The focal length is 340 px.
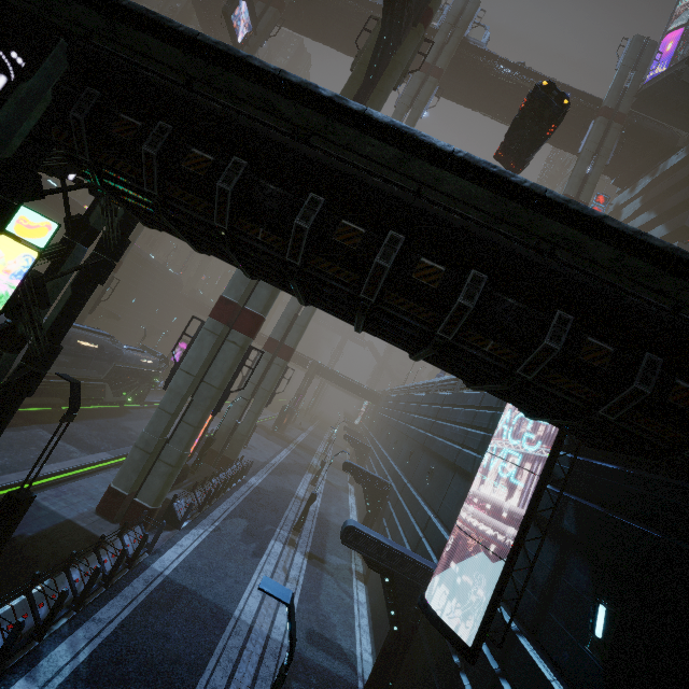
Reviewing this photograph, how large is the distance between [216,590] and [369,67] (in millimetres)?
23234

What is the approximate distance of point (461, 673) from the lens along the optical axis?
8.57 metres

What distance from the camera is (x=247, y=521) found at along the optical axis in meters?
19.5

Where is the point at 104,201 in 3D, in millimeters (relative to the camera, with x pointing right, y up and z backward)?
(-5386, 3207, -7746)

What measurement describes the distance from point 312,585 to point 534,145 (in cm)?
2296

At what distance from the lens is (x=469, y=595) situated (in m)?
9.69

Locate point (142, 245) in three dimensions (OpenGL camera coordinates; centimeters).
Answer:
(-3593, 1753, -6131)

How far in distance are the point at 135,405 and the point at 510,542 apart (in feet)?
109

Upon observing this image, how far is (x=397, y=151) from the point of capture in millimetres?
4848

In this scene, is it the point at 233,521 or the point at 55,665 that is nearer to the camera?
the point at 55,665

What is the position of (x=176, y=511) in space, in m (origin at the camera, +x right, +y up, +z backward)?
(-7.71, -7.66, -15.77)

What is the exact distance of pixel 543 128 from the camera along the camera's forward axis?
14680mm

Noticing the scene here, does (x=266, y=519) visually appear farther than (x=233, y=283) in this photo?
Yes

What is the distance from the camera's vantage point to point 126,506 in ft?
47.2

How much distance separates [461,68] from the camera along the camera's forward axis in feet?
107

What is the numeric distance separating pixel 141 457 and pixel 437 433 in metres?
14.7

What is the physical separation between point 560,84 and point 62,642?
46.0 metres

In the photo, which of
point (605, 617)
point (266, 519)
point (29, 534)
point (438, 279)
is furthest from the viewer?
point (266, 519)

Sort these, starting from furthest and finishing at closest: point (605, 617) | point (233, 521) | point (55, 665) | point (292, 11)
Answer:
point (292, 11) > point (233, 521) > point (55, 665) > point (605, 617)

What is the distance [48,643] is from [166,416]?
292 inches

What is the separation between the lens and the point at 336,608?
51.9ft

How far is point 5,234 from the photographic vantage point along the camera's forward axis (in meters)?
6.03

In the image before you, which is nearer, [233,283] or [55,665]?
[55,665]
